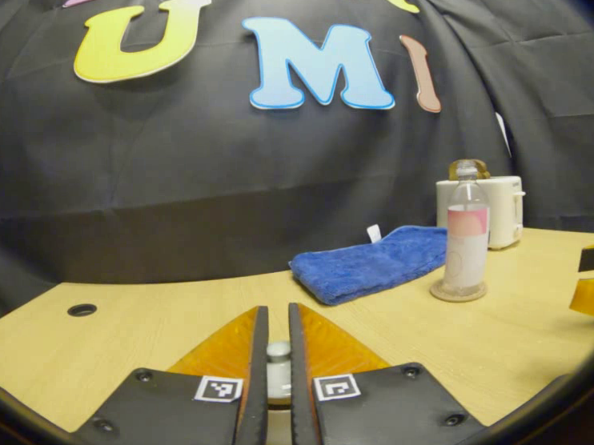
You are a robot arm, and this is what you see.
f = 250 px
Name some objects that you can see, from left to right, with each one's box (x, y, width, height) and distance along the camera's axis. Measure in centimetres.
- blue letter M: [242, 18, 153, 92], 52.3 cm
- blue towel: [289, 226, 158, 80], 38.3 cm
- clear plastic bottle: [431, 160, 59, 142], 25.8 cm

